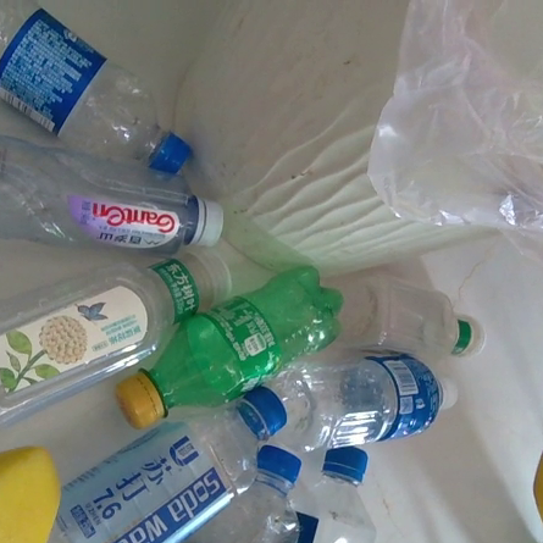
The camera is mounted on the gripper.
### Printing this photo line by line beginning at the top, would the blue cap near (344, 463) start printing earlier than the green bottle near (228, 348)?
No.

### After a horizontal flip of the picture, would the green bottle near (228, 348) sit further to the right or left than the blue cap near (344, 463)?
Right.

### With zero at the image's left edge, would a horizontal ruler reading at the blue cap near (344, 463) exceed one at the green bottle near (228, 348)?
Yes.

